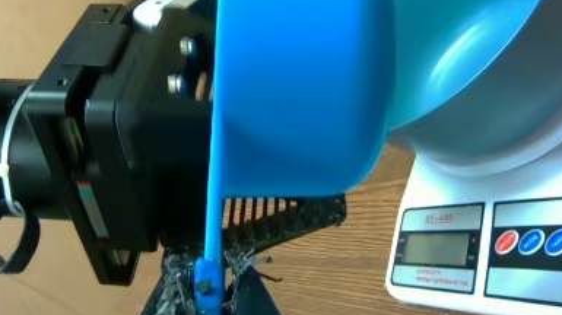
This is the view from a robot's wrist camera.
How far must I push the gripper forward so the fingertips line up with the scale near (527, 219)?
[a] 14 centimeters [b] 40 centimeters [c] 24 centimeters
[a]
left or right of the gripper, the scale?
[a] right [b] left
[a]
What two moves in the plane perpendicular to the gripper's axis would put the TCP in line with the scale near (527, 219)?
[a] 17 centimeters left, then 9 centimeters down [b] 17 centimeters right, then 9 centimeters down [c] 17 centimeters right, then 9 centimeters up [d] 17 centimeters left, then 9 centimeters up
[b]
